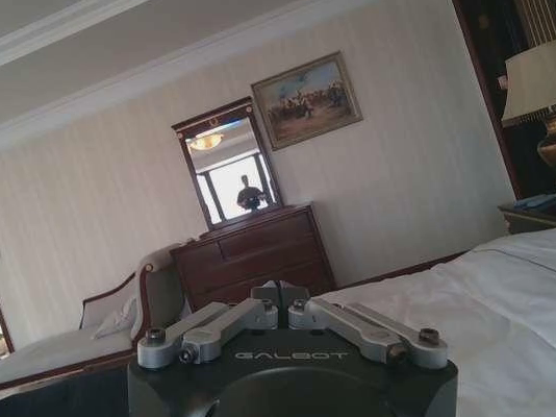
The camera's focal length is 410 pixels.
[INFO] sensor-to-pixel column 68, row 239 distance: 3.78 meters
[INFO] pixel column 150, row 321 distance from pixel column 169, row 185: 1.25 meters
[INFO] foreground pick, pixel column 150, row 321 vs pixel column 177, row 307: Pixel column 150, row 321
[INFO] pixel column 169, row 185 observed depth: 3.64 meters
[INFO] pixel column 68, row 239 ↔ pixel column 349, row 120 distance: 2.80 meters
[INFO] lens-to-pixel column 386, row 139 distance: 3.41 meters
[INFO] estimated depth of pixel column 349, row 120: 3.42 meters
